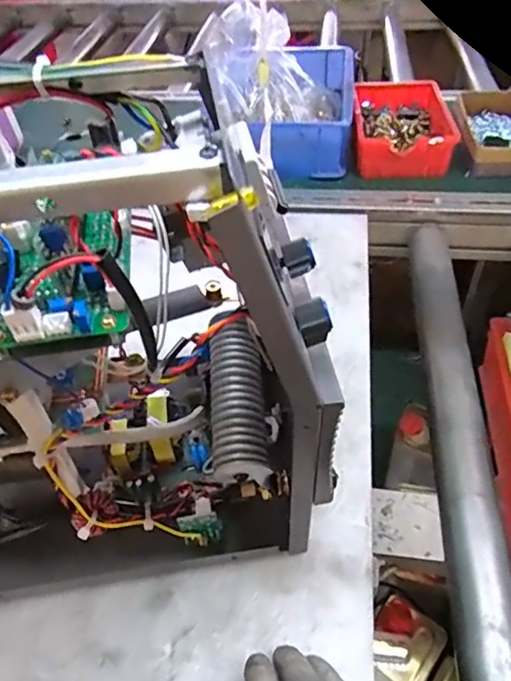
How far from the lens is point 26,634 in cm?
36.6

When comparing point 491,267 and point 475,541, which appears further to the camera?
point 491,267

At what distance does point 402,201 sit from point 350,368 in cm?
31.7

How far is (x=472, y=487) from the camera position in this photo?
442 mm

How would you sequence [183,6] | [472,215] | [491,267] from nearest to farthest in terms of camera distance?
[472,215] → [491,267] → [183,6]

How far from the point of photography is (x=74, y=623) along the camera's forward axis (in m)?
0.371

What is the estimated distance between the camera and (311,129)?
0.714 metres

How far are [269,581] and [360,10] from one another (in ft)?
5.284

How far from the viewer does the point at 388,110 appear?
834mm

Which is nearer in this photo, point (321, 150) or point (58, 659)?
point (58, 659)

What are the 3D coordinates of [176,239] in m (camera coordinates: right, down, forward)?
(-0.048, -0.061, 0.321)

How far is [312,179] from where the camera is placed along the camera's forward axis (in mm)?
757

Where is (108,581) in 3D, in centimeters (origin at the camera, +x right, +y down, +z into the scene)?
(-10.8, 17.7, 39.1)

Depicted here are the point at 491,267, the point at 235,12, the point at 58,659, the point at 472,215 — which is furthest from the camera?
the point at 491,267

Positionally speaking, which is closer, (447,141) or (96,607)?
(96,607)

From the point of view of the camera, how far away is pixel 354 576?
1.246 ft

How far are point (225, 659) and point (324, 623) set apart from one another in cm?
7.0

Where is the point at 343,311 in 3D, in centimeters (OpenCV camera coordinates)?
(9.3, -3.1, 56.5)

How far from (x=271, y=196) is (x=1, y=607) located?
340 mm

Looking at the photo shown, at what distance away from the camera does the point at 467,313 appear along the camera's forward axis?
1197mm

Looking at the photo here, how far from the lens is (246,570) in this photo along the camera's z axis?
0.388 meters

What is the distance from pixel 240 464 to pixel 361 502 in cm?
14.1

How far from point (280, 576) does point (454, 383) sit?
0.807ft
